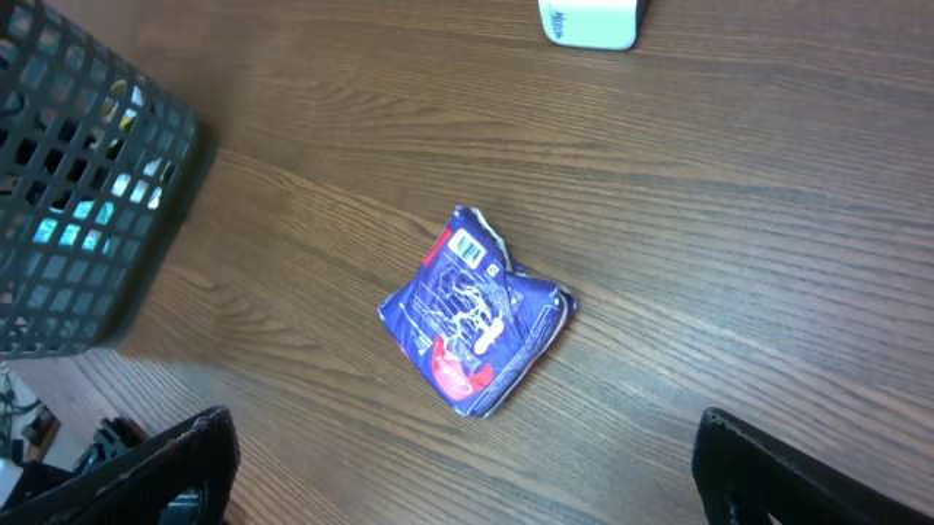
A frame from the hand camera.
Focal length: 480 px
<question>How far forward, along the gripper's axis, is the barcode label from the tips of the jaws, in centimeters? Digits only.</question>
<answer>28.4</answer>
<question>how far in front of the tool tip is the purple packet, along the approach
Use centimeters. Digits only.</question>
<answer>24.2</answer>
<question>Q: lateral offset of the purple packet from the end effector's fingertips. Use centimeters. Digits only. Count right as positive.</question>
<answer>+0.8</answer>
